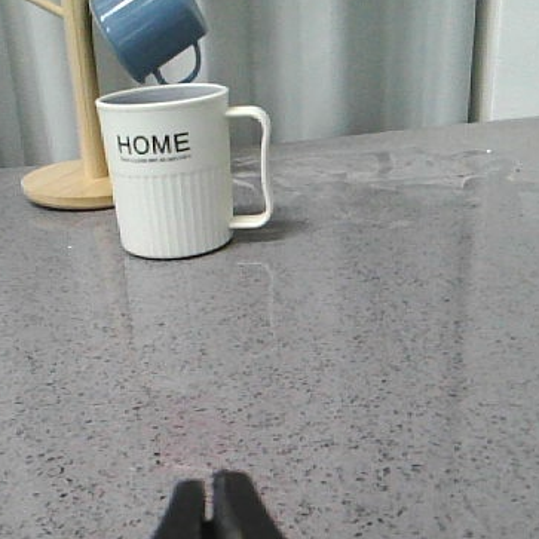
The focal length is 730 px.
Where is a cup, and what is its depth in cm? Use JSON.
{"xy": [165, 135], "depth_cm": 43.0}
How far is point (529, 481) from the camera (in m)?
0.245
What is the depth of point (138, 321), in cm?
38.5
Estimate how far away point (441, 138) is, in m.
0.708
